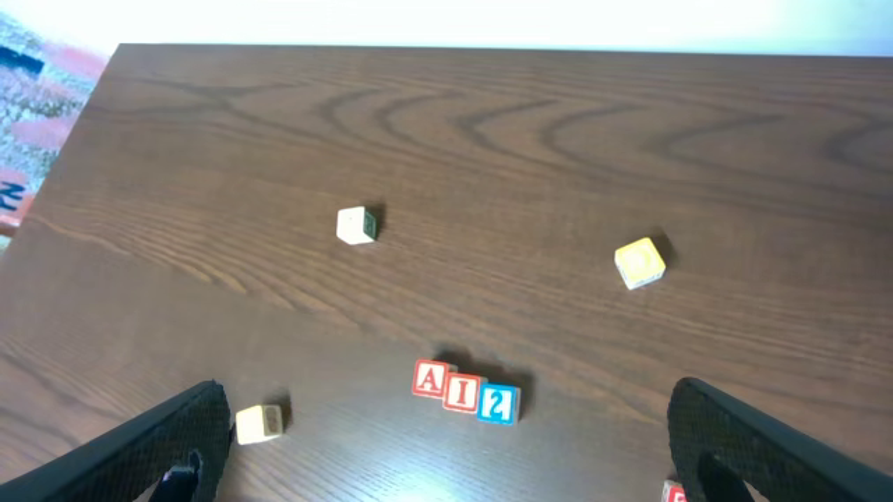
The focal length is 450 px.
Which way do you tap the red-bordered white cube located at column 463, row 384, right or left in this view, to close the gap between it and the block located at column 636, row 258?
Right.
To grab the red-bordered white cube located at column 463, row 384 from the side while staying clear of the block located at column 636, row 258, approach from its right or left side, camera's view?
Left.
